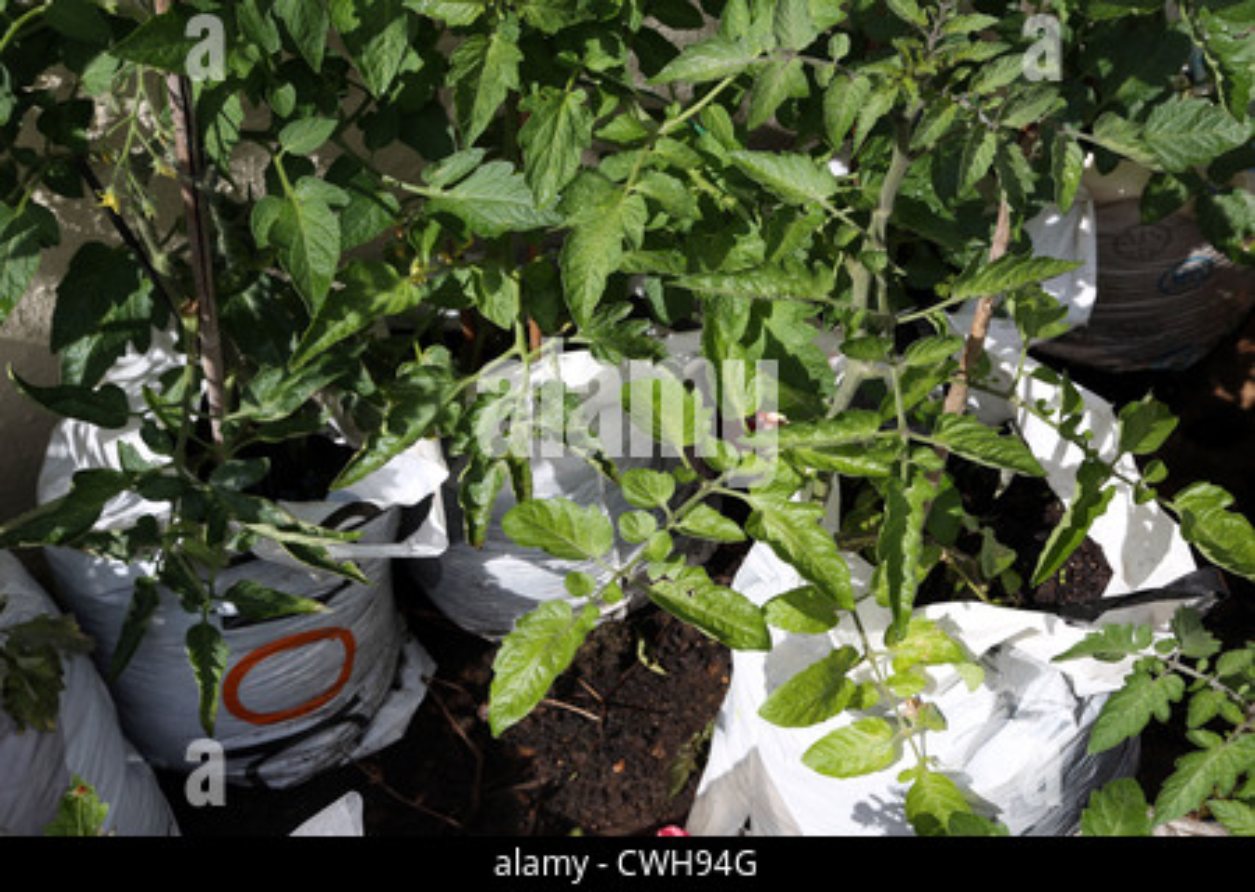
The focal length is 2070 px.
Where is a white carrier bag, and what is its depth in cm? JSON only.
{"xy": [985, 723], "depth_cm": 125.5}
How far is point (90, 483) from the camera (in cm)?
114.8
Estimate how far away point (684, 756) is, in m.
1.491
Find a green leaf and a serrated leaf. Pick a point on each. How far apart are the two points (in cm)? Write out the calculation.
Green leaf: at (902, 547), depth ≈ 103.6 cm
Serrated leaf: at (534, 659), depth ≈ 105.7 cm
Difference across the image ≈ 19.4 cm
Depth difference = 105.7 − 103.6 = 2.1 cm
Total distance = √(difference across the image² + depth difference²) = √(19.4² + 2.1²) = 19.5 cm
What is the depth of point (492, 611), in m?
1.523
